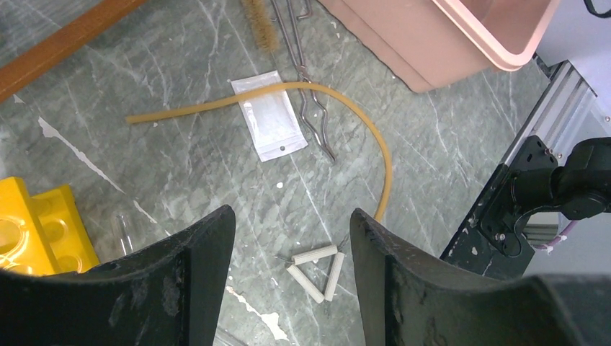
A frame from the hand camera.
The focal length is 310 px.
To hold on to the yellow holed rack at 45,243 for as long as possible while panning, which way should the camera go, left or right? Left
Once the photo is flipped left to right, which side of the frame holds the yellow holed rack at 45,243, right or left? Right
